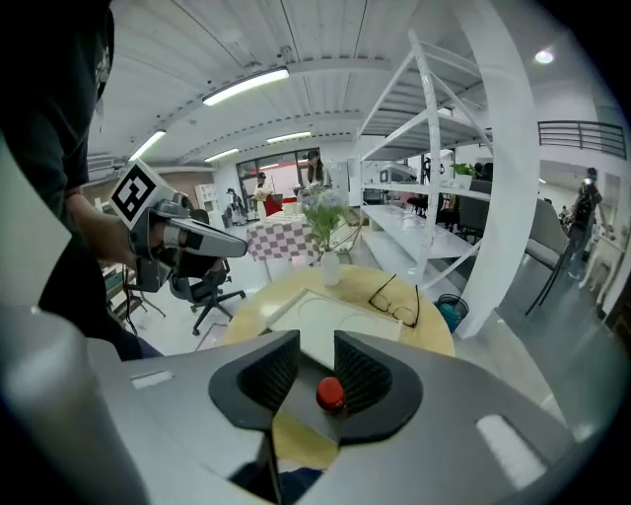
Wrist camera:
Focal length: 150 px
Prompt: Range to the surface at (300, 279)?
Response: 22.0 inches.

Prompt: What's the range from the camera to the surface at (395, 264)?
Response: 62.2 inches.

Prompt: Depth difference? the surface at (368, 196) vs. the surface at (416, 278).
Response: 164.3 inches.

